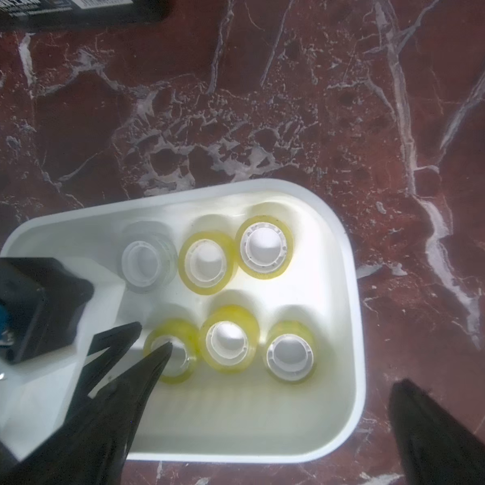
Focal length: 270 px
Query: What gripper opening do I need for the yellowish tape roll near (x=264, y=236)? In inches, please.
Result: roughly 1.7 inches
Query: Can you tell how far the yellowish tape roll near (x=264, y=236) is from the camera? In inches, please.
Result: roughly 8.3 inches
